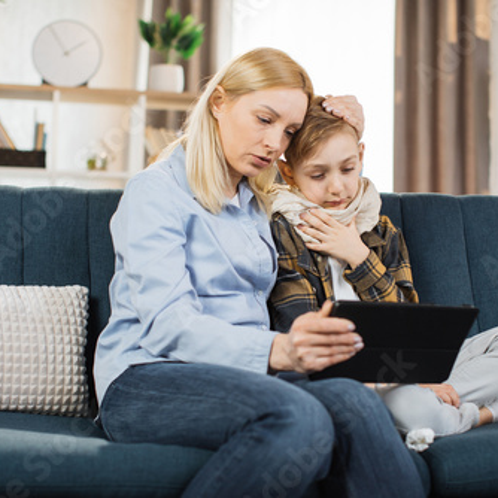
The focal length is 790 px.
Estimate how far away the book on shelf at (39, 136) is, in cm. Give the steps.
Opposite edges: (40, 122), (39, 150)
Actual size: about 12.7 cm
Size in pixels = sqrt((40 - 39)^2 + (150 - 122)^2) = 28 px
Distance from the camera = focal length * actual size / size in pixels = 790 * 12.7 / 28 = 358.3 cm
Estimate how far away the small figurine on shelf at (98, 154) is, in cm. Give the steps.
Opposite edges: (99, 141), (99, 171)
Actual size: about 13.4 cm
Size in pixels = 171 - 141 = 30 px
Distance from the camera = focal length * actual size / size in pixels = 790 * 13.4 / 30 = 352.9 cm
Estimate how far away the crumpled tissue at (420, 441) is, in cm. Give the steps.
Opposite edges: (404, 438), (435, 438)
Actual size: about 5.4 cm
Size in pixels = 435 - 404 = 31 px
Distance from the camera = focal length * actual size / size in pixels = 790 * 5.4 / 31 = 137.6 cm
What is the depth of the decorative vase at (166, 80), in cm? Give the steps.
Opposite edges: (148, 78), (184, 78)
Actual size: about 16.3 cm
Size in pixels = 184 - 148 = 36 px
Distance from the camera = focal length * actual size / size in pixels = 790 * 16.3 / 36 = 357.7 cm
